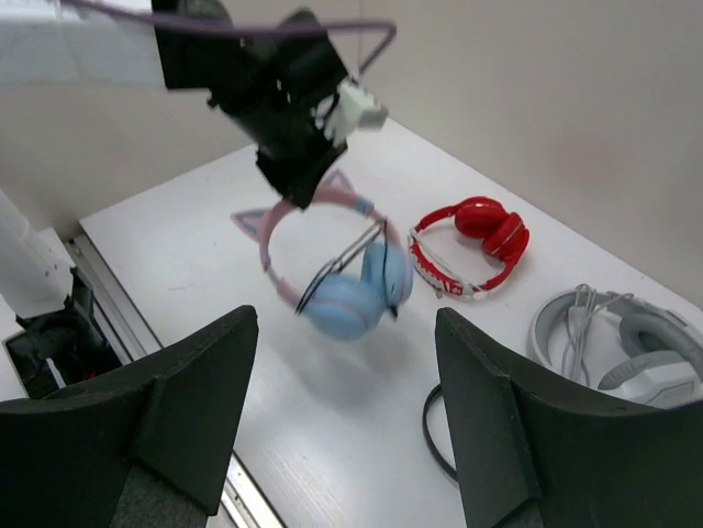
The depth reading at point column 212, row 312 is 0.67 m.
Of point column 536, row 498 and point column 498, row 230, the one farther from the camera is point column 498, row 230.
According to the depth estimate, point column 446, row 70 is 0.85 m from the camera.
